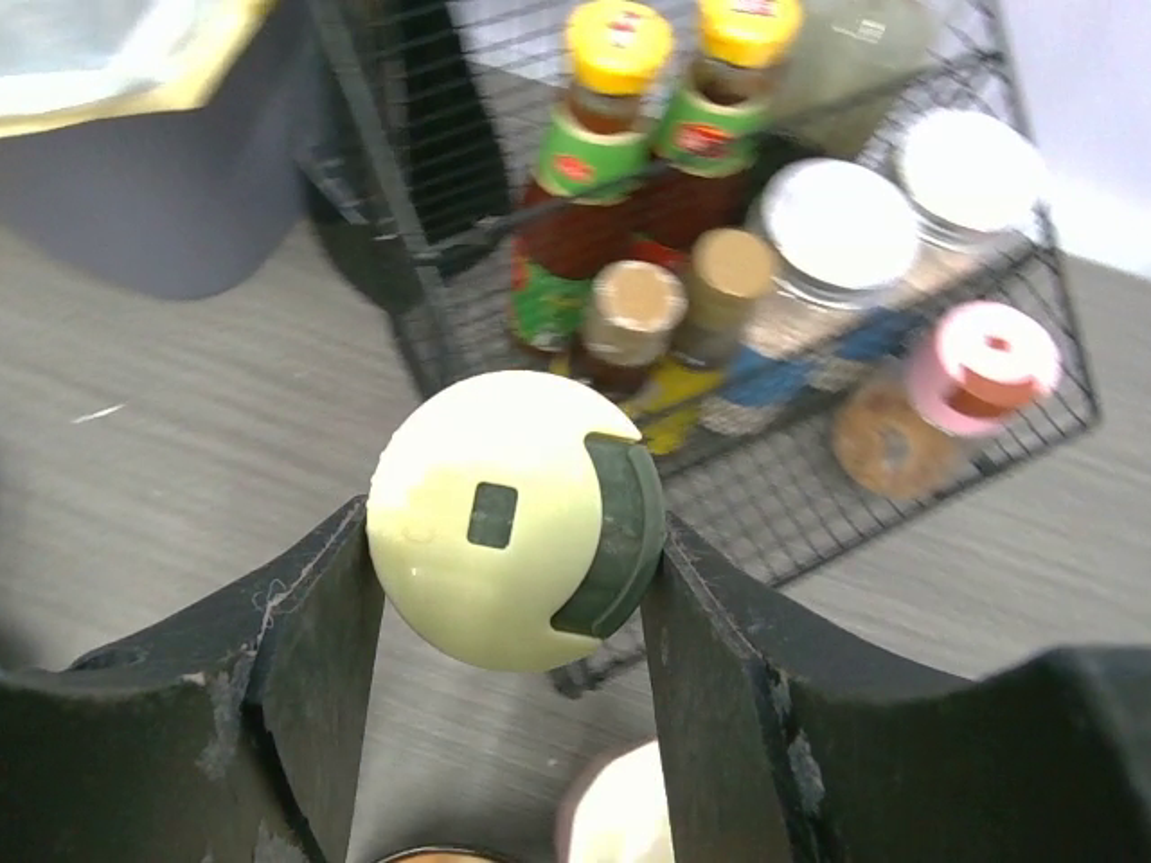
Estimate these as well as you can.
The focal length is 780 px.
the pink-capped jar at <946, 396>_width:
0.047m
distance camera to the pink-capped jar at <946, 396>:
0.319m
